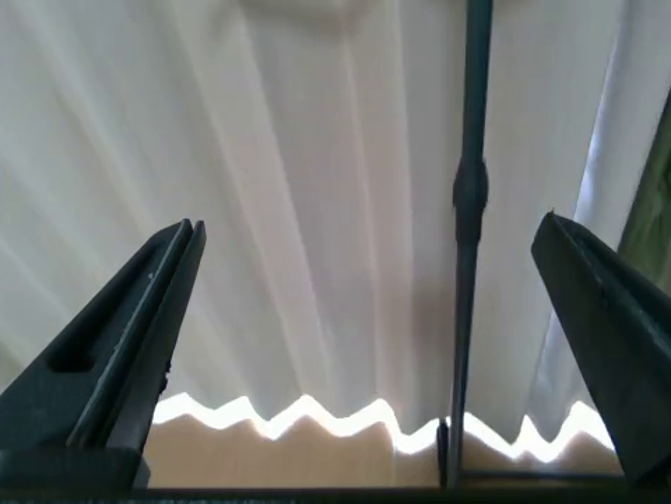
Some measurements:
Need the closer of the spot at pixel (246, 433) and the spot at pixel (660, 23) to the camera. the spot at pixel (660, 23)
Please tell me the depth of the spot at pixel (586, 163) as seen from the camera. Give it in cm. approx. 60.2 centimeters
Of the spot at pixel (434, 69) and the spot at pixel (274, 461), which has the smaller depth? the spot at pixel (434, 69)
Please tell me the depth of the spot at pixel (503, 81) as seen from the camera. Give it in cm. approx. 54.7 centimeters
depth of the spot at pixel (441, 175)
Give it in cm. approx. 63.5 centimeters
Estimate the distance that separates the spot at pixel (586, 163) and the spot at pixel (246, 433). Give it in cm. approx. 101.0 centimeters
